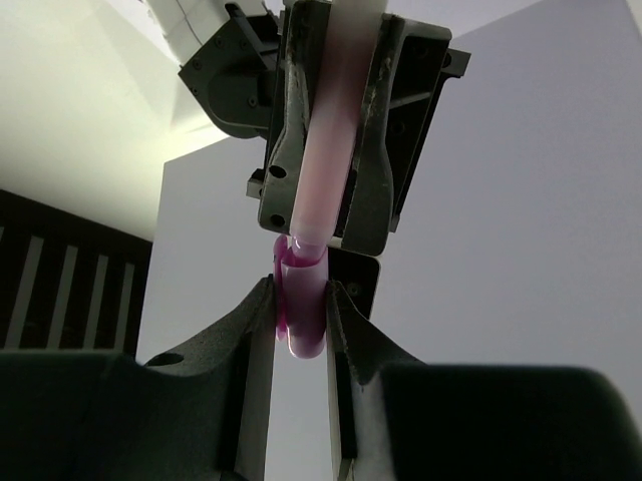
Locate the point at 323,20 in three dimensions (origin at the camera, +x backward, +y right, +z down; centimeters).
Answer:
(-9.1, 0.1, -5.2)

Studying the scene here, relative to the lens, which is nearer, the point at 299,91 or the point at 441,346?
the point at 299,91

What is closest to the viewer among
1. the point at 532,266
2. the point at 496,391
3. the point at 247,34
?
the point at 496,391

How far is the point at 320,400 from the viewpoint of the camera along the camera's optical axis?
2.345 ft

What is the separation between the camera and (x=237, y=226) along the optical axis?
0.877 metres

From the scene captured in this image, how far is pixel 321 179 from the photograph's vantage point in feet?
0.379

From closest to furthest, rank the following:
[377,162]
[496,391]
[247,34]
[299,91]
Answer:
[496,391] < [299,91] < [377,162] < [247,34]

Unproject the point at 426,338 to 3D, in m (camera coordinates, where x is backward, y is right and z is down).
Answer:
(-0.701, 0.192, 0.170)

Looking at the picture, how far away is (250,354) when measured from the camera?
91 millimetres

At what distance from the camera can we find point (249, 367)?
0.090 meters

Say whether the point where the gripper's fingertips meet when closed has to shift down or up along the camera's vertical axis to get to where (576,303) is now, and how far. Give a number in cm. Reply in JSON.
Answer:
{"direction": "down", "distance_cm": 7.6}

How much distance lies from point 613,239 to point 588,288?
85 mm

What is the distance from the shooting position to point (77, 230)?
128.0 cm

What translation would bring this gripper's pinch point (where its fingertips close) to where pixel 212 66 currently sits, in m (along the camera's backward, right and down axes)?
(-0.092, -0.061, -0.127)

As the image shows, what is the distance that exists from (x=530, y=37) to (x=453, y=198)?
357 millimetres

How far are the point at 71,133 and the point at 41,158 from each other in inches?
6.71

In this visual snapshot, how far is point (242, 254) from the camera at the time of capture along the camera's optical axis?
0.846 metres

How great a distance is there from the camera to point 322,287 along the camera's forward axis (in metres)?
0.136

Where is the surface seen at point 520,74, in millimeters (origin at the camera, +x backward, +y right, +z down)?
(-754, 389, -327)

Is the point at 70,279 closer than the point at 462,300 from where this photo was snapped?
No

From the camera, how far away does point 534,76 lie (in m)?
0.740

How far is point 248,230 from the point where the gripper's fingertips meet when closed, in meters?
0.726

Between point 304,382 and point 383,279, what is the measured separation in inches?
9.81

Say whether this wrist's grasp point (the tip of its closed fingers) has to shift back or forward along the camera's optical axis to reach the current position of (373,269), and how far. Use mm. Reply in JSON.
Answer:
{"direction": "forward", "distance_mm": 70}

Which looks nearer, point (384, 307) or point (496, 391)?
point (496, 391)

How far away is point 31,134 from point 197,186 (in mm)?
462
